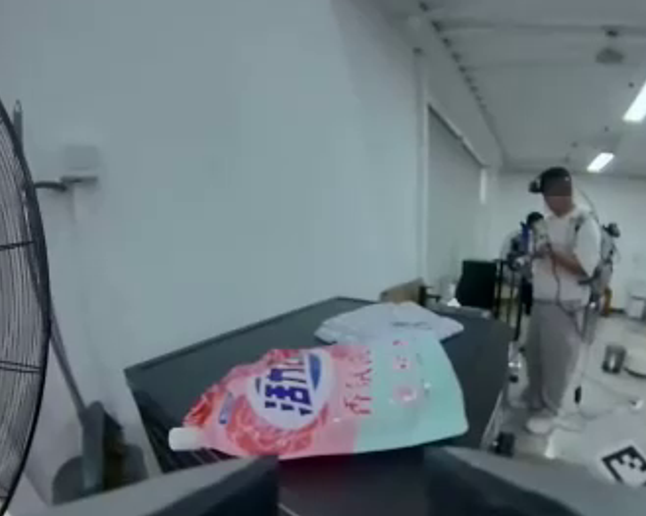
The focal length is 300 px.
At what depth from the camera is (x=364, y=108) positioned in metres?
1.425

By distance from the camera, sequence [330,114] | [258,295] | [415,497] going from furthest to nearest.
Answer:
[330,114], [258,295], [415,497]

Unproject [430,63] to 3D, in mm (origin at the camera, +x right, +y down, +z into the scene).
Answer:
(814, -1559, 2089)

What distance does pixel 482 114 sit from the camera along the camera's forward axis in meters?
3.248

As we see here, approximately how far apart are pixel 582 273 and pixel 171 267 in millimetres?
2097

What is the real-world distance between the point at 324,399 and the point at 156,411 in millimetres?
248

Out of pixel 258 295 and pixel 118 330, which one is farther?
pixel 258 295

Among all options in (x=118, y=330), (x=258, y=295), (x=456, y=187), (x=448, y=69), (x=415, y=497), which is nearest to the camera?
(x=415, y=497)

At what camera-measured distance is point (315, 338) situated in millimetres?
529

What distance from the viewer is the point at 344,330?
0.517m

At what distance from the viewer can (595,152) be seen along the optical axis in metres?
3.437

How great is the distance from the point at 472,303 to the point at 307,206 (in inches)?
100.23

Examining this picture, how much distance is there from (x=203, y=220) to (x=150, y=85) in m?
0.384

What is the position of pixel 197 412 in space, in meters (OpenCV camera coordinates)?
(-0.138, 0.163, 0.278)

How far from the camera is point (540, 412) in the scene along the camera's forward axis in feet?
5.442

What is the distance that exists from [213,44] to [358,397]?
39.57 inches

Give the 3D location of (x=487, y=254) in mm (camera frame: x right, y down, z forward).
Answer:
(2927, -135, 4852)

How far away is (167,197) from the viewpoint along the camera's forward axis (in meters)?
0.734

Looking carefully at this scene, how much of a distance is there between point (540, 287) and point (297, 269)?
5.343 ft

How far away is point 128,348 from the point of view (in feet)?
2.131

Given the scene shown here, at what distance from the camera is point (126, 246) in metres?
0.656

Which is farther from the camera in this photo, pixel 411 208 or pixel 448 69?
pixel 448 69
